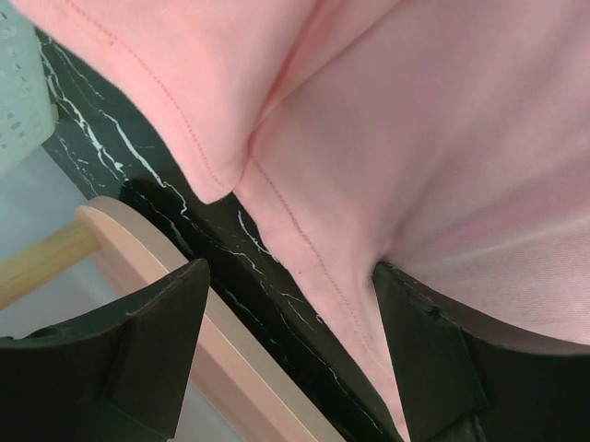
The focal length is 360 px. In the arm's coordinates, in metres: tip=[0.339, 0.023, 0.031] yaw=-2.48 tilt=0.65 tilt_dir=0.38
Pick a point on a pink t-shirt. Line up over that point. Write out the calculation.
Pink t-shirt: pixel (410, 133)
Going straight down, the gripper lands at: (313, 249)
Offset right in the image ≈ 0.029 m
Offset up in the image ≈ 0.061 m
Image right, in the arm's axes = (cos(yaw), sin(yaw)) = (cos(-2.48), sin(-2.48)) = (-0.789, -0.614)
Image up, in the arm's axes = (-sin(yaw), cos(yaw)) = (0.614, -0.789)
Move = offset right * image right + offset up * image up = 0.029 * (-0.789, -0.614) + 0.061 * (0.614, -0.789) = (0.015, -0.066) m
Target = tip + move = (0.339, 0.023) + (0.015, -0.066) = (0.354, -0.043) m
Distance to move = sqrt(0.015^2 + (-0.066)^2) = 0.068 m
Lined up before the move (within 0.02 m)? 0.068 >= 0.02, so no
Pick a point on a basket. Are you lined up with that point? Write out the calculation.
Basket: pixel (28, 122)
Going straight down, the gripper lands at: (313, 249)
Offset right in the image ≈ -0.222 m
Offset up in the image ≈ 0.007 m
Image right, in the arm's axes = (cos(yaw), sin(yaw)) = (cos(-2.48), sin(-2.48)) = (-0.789, -0.614)
Image up, in the arm's axes = (-sin(yaw), cos(yaw)) = (0.614, -0.789)
Move = offset right * image right + offset up * image up = -0.222 * (-0.789, -0.614) + 0.007 * (0.614, -0.789) = (0.179, 0.131) m
Target = tip + move = (0.339, 0.023) + (0.179, 0.131) = (0.518, 0.154) m
Distance to move = sqrt(0.179^2 + 0.131^2) = 0.222 m
Lined up (within 0.02 m)? 0.222 >= 0.02, so no
